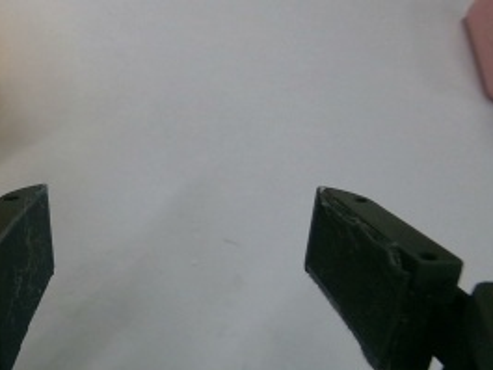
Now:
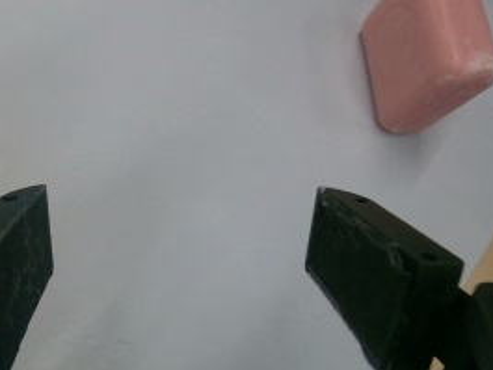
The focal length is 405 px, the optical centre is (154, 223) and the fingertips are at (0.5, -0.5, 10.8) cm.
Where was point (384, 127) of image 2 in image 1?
out of view
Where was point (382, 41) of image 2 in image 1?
[492, 15]
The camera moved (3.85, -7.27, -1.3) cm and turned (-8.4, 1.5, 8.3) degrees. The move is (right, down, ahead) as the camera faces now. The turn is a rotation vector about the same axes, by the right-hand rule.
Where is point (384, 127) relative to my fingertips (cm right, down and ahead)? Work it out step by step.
In image 1: out of view, so can't triangulate
Depth ~ 22.4 cm
Right of the camera = (x - centre x) * depth / focal length = (384 - 154) * 22.4 / 405 = 12.7 cm
Down from the camera = (y - centre y) * depth / focal length = (127 - 223) * 22.4 / 405 = -5.3 cm
From the fingertips = (right, down, depth) - fingertips = (12.7, -5.3, 22.4) - (0.5, -0.5, 10.8) = (12.2, -4.8, 11.6) cm
Would the fingertips close on that exact spot? no
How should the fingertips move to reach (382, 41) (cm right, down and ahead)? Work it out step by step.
In image 1: (492, 15)
Lens distortion: small
With the camera's turn undone = (492, 15) rotated by (8.4, -1.5, -8.3) degrees = (467, -113)
Shift in y = -113 - 41 = -154 px
Pixels from centre = -113 - 223 = -336 px
Depth = (focal length * move down - pixels from centre * move ahead) / shift = (405 * (-7.27) - (-336) * (-1.3)) / (-154) = (-2944.35 - 436.8) / (-154) = -3381.15 / (-154) = 22.0 cm
Right of the camera = (x - centre x) * depth / focal length = (382 - 154) * 22.0 / 405 = 12.4 cm
Down from the camera = (y - centre y) * depth / focal length = (41 - 223) * 22.0 / 405 = -9.9 cm
From the fingertips = (right, down, depth) - fingertips = (12.4, -9.9, 22.0) - (0.5, -0.5, 10.8) = (11.9, -9.4, 11.2) cm
Would the fingertips close on that exact spot? no
